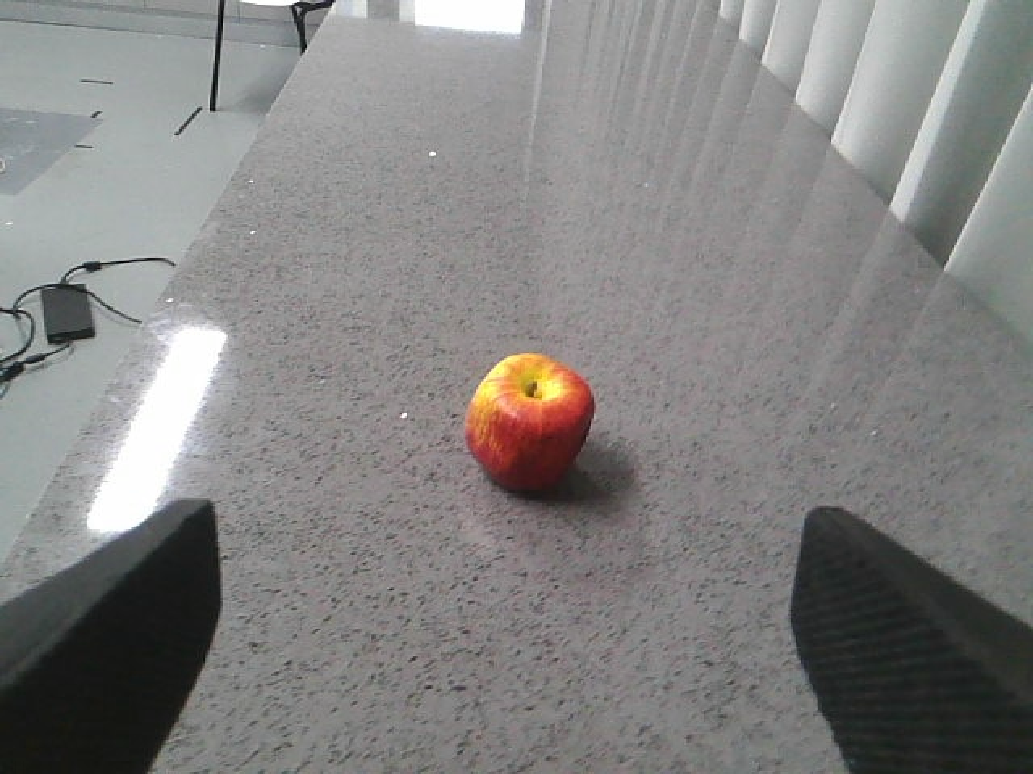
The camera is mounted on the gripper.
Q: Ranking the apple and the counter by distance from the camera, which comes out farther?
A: the counter
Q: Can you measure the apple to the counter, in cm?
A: roughly 40.0 cm
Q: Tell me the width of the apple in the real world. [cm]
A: roughly 6.6 cm
